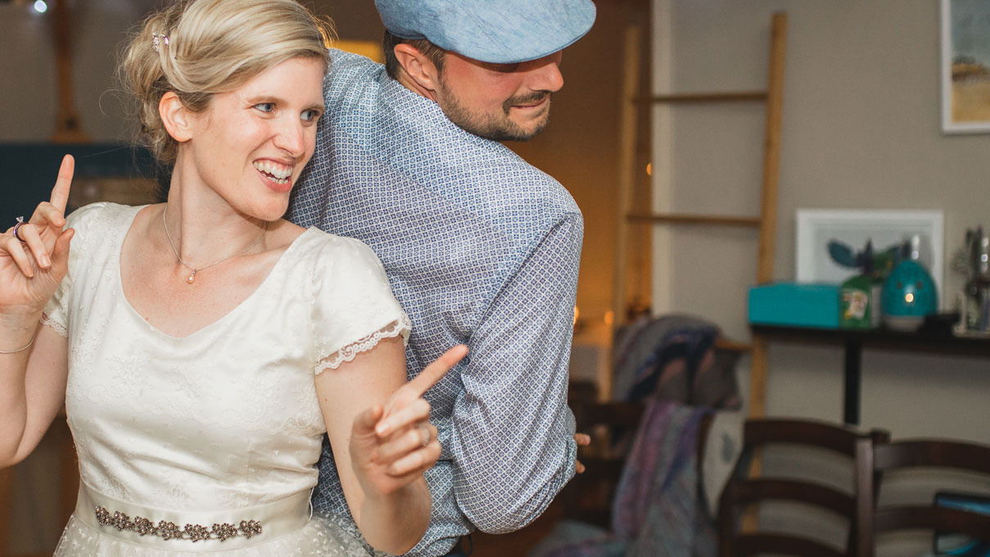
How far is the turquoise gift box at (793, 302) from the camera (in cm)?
380.1
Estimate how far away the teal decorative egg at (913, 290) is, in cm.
361.5
